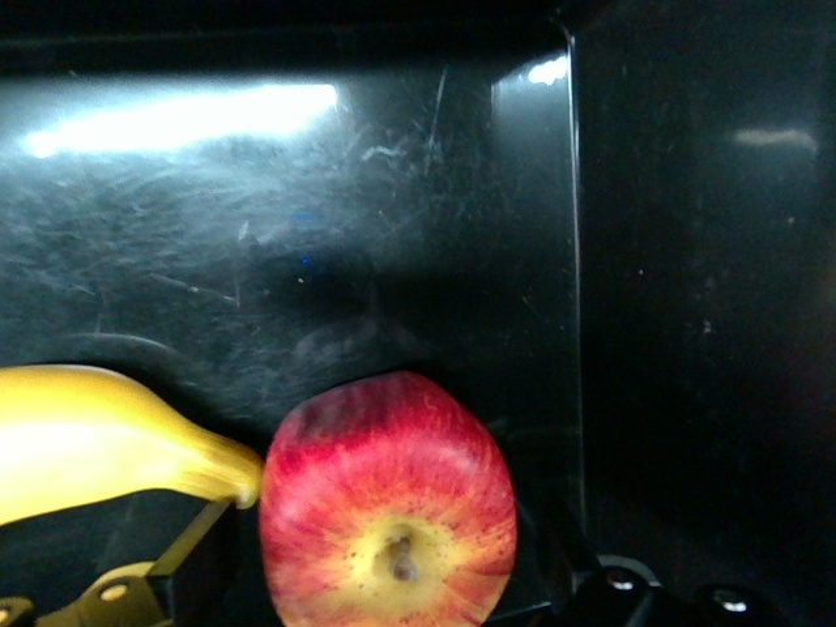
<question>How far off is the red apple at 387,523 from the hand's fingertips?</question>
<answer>5 centimeters.</answer>
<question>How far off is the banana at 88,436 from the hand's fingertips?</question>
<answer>9 centimeters.</answer>
